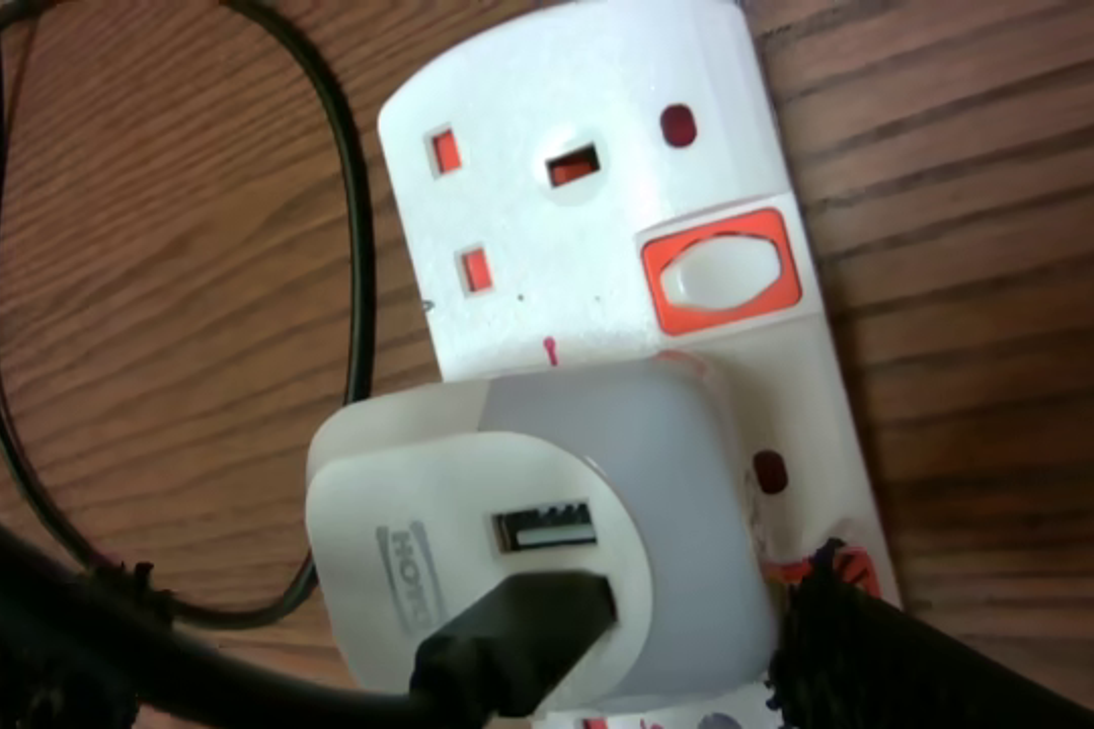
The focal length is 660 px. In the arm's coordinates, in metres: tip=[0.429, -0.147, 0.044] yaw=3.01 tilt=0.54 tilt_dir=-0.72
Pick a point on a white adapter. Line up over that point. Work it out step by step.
White adapter: pixel (489, 478)
Going straight down, the gripper lands at: (470, 602)
Offset right in the image ≈ 0.005 m
Offset up in the image ≈ 0.022 m
Image right, in the arm's axes = (cos(yaw), sin(yaw)) = (cos(3.01), sin(3.01)) = (-0.991, 0.131)
Image up, in the arm's axes = (-sin(yaw), cos(yaw)) = (-0.131, -0.991)
Move = offset right × image right + offset up × image up = 0.005 × (-0.991, 0.131) + 0.022 × (-0.131, -0.991) = (-0.008, -0.021) m
New position = tip + move = (0.429, -0.147) + (-0.008, -0.021) = (0.421, -0.168) m
Distance to move = √((-0.008)² + (-0.021)²) = 0.022 m
Lined up already (within 0.02 m)? 0.022 ≥ 0.02, so no
